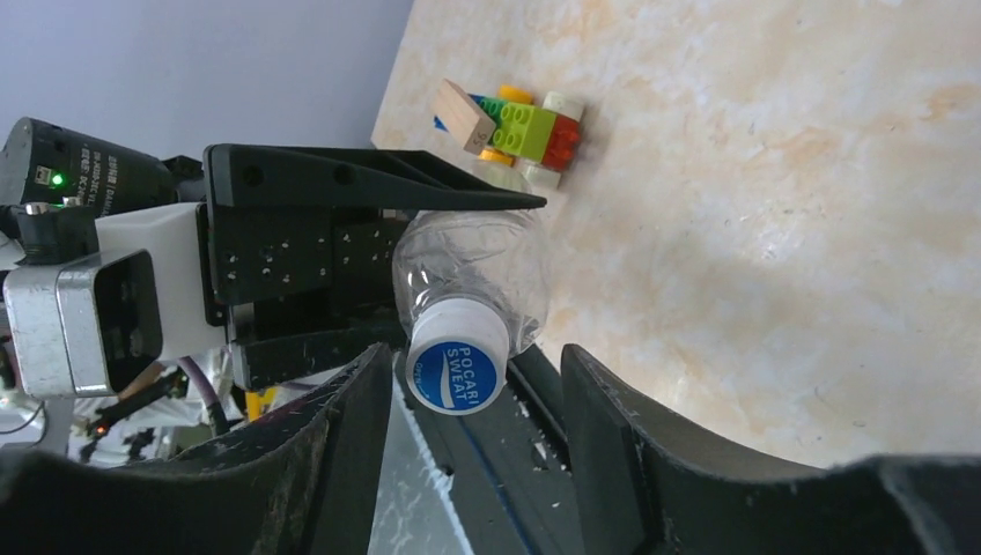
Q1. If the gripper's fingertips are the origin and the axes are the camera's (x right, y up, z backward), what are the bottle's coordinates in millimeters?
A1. -3, 24, -32

